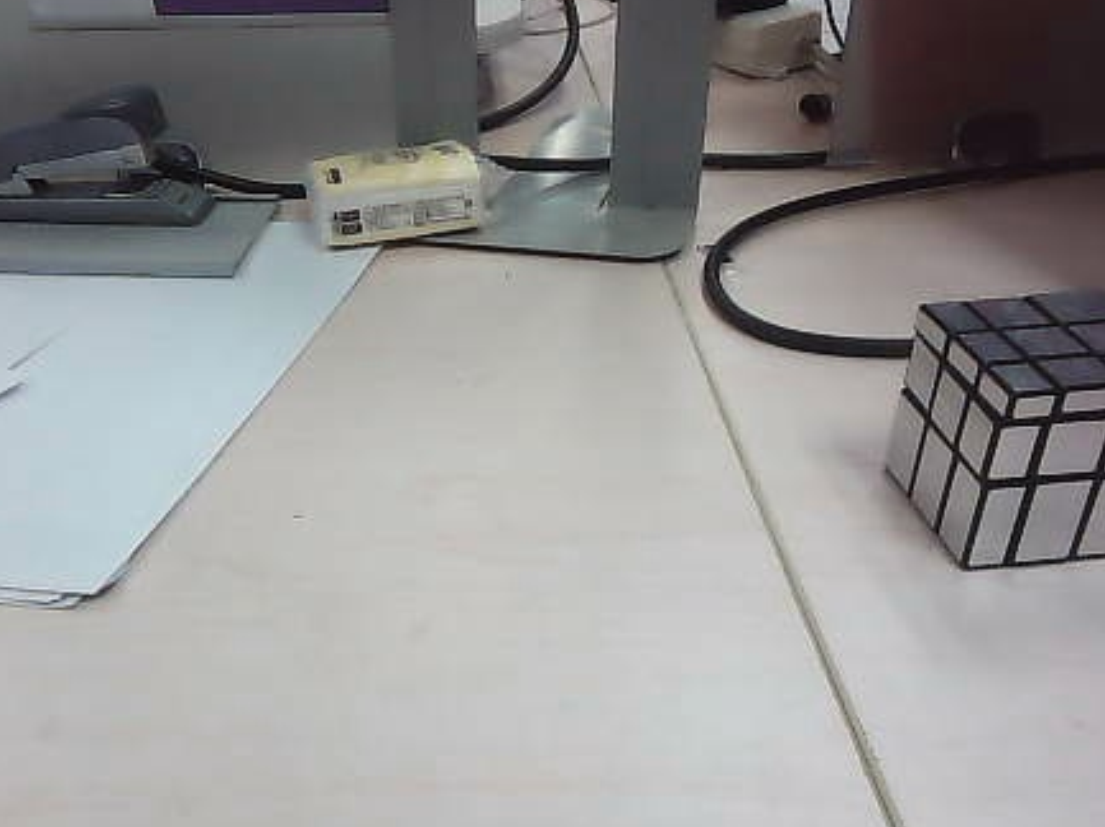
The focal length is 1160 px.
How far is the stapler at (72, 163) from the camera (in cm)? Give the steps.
Actual size ≈ 5.4 cm
Opposite edges: (72, 105), (72, 223)
Size in pixels = 223 - 105 = 118 px
Distance from the camera = focal length · actual size / size in pixels = 1160 · 5.4 / 118 = 53.1 cm
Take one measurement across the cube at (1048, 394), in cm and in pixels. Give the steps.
Actual size ≈ 7.8 cm
Opposite edges: (1041, 294), (1061, 561)
Size in pixels = √((1061 - 1041)² + (561 - 294)²) = 268 px
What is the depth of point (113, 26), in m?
0.562
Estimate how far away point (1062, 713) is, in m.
0.286
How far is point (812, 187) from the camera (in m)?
0.589
